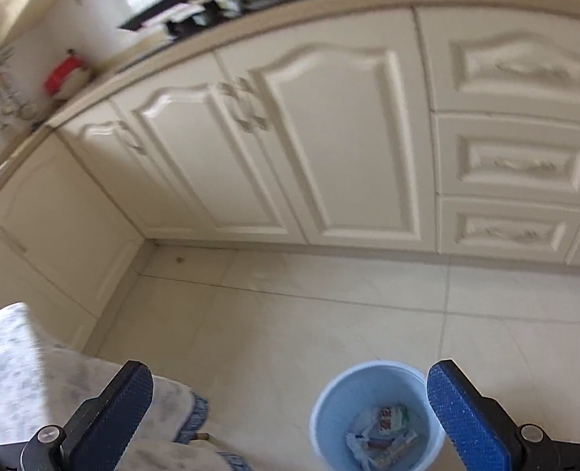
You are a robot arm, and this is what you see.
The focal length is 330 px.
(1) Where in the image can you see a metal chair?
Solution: I can't tell, because I don't see any metal chair.
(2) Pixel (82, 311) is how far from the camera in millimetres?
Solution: About 1147 mm.
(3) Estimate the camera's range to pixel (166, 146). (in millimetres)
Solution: I'd say 939 mm.
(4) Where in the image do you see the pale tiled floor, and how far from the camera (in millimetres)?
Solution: (349, 318), 974 mm
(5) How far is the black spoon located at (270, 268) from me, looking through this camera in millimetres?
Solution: There isn't a black spoon in this view.
